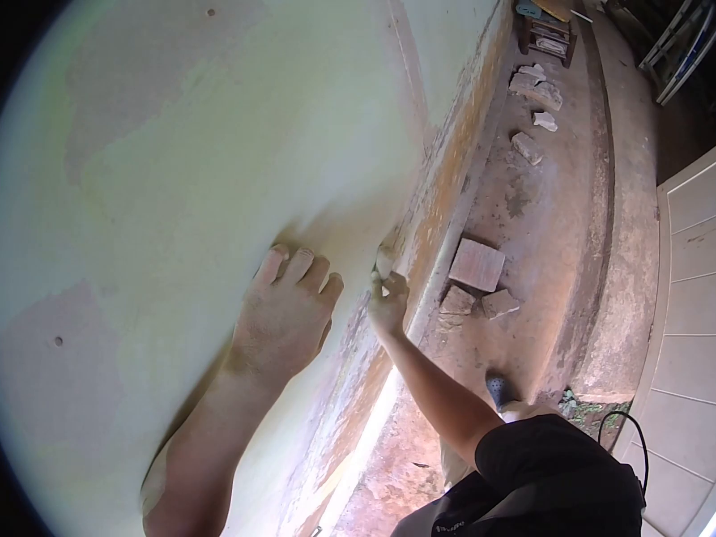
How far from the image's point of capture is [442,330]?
123.9 centimetres

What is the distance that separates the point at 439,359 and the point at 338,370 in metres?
0.791

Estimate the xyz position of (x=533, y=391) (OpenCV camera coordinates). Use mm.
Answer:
(834, 602, 1034)

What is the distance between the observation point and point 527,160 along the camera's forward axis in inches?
50.15

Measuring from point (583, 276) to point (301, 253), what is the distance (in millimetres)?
1486

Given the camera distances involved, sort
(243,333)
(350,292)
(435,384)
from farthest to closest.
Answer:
(350,292)
(435,384)
(243,333)

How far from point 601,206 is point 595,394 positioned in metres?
1.104

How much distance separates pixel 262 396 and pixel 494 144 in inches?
65.76

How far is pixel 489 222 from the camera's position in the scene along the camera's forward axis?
1.287 metres

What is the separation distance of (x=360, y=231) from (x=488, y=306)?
0.931 m

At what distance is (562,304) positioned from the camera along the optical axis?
1080 mm

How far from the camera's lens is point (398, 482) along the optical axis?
1.122 meters

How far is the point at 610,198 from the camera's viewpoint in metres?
1.086

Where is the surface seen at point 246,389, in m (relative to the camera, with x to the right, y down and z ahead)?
(-0.097, 0.100, 0.203)

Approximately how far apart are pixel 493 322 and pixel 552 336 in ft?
1.064

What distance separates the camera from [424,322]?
1.257m

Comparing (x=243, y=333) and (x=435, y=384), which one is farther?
(x=435, y=384)

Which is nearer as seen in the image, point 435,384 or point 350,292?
point 435,384

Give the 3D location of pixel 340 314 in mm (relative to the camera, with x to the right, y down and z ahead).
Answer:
(-32, 84, 496)

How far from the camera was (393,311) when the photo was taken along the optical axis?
488 mm

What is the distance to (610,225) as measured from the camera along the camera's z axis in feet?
3.441

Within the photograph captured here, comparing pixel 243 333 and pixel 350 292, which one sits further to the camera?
pixel 350 292

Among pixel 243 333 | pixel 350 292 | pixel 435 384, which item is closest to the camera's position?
pixel 243 333
